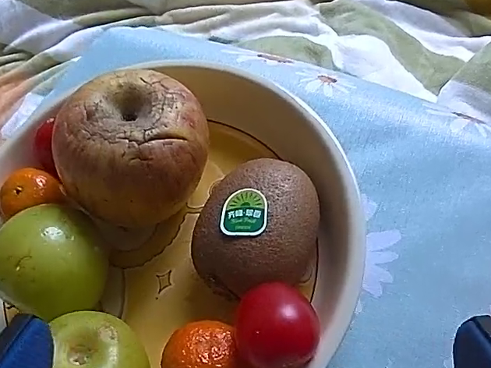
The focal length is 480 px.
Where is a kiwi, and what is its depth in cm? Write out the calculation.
Location: (232, 263)
Edges: (194, 228), (317, 228)
Span in pixels = 317 − 194 = 123 px
Actual span ≈ 4.9 cm
Distance from the camera = focal length × actual span / span in pixels = 480 × 4.9 / 123 = 19.1 cm
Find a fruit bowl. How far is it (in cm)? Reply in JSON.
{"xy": [154, 288], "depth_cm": 21.5}
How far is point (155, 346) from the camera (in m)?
0.20
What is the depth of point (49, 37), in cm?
63.4
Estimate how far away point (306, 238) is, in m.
0.19
